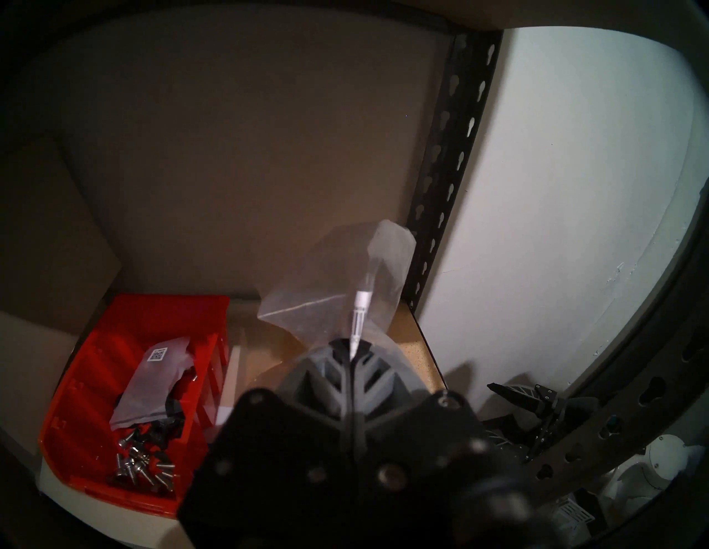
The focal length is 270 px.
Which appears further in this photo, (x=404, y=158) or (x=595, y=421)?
(x=404, y=158)

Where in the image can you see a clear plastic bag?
[337, 295]

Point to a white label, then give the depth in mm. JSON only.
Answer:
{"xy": [157, 355], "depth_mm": 209}

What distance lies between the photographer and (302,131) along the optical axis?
282 mm

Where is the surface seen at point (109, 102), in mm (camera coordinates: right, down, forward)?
(-254, -178, 217)

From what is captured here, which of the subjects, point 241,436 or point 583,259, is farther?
point 583,259

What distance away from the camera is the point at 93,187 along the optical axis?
0.872ft

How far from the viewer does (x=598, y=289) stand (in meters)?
0.566

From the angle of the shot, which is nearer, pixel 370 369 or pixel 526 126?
pixel 370 369

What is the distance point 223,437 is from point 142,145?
1.081 feet

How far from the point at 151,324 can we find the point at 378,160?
29.5 cm

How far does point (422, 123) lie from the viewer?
0.975ft

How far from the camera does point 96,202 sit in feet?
0.910

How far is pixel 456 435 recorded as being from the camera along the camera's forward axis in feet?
0.207

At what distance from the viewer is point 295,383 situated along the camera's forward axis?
0.282 feet

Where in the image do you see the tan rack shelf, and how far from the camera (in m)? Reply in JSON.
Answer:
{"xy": [418, 345], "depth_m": 0.367}

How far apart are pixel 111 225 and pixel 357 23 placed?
369mm

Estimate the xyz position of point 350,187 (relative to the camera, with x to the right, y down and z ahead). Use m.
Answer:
(-0.002, -0.106, 0.331)

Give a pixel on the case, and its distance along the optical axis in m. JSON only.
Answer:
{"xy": [165, 312], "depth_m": 0.222}

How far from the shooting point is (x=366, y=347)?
0.113 meters

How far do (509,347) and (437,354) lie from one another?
0.204 metres
